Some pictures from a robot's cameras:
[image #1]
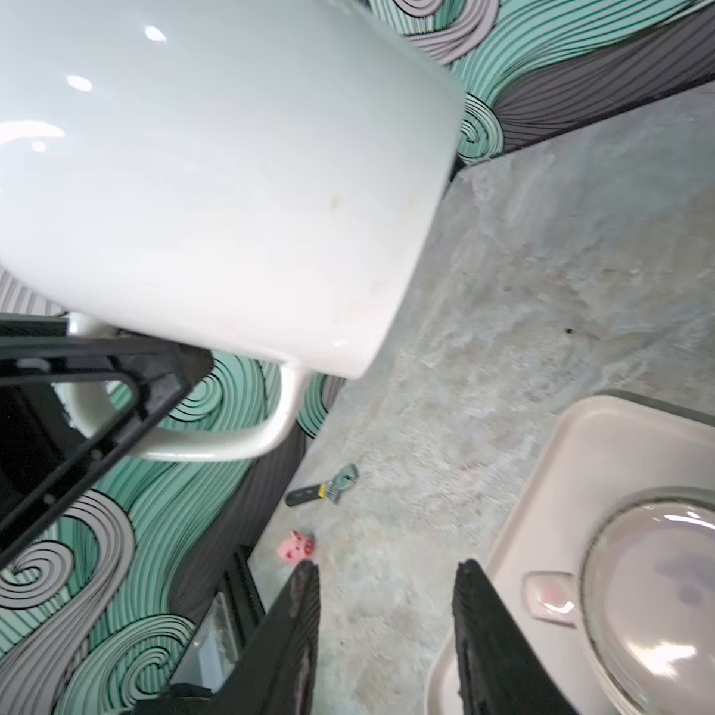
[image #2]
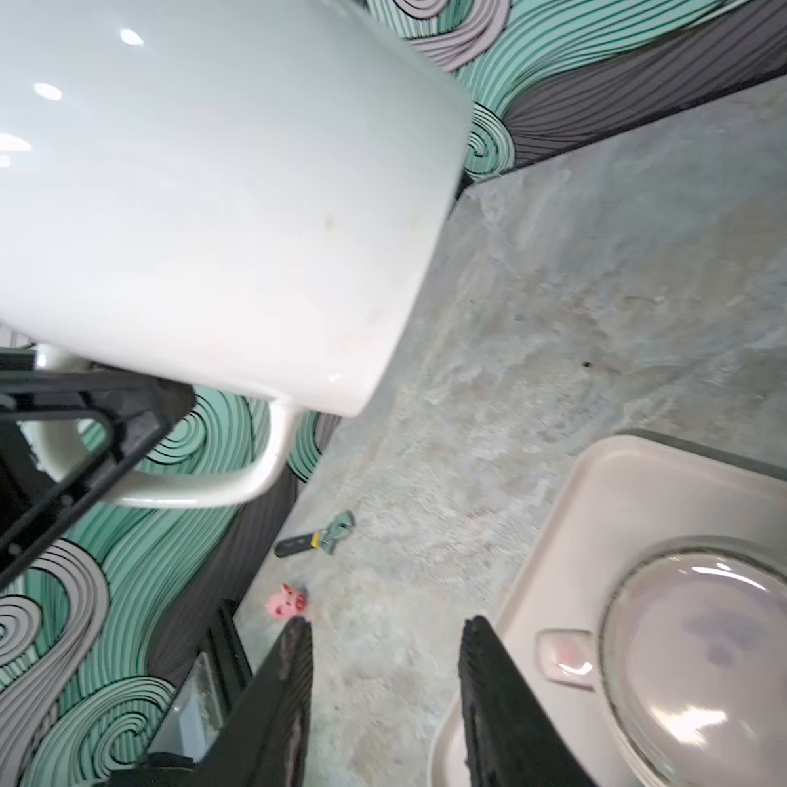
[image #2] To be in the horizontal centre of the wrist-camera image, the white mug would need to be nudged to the right.
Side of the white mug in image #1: left.
